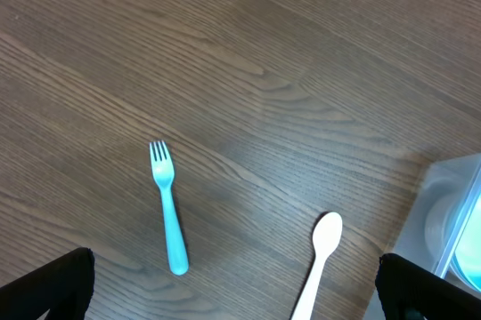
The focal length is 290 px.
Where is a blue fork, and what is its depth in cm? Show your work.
Position in the image: (160, 159)
Edge pixels: (158, 142), (179, 274)
Size in pixels = sqrt((179 - 158)^2 + (274 - 142)^2) = 134 px
Physical size ≈ 15.8 cm
Distance from the camera = focal length * physical size / size in pixels = 290 * 15.8 / 134 = 34.2 cm
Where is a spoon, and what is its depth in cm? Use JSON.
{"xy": [327, 234], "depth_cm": 34.6}
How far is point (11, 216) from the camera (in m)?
0.34
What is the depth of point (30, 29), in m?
0.36
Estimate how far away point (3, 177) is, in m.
0.34
